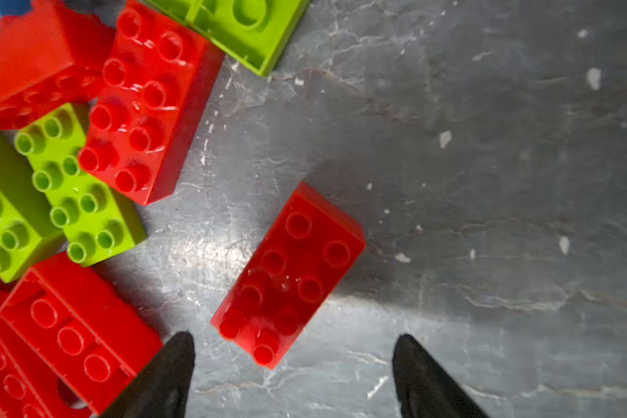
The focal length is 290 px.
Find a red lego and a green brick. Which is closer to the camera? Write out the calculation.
Red lego: pixel (313, 243), depth ≈ 10.4 cm
Green brick: pixel (95, 216), depth ≈ 12.8 cm
Depths: 10.4 < 12.8
Closer: red lego
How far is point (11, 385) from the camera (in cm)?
13.7
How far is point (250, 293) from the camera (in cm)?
11.0
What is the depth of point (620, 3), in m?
0.095
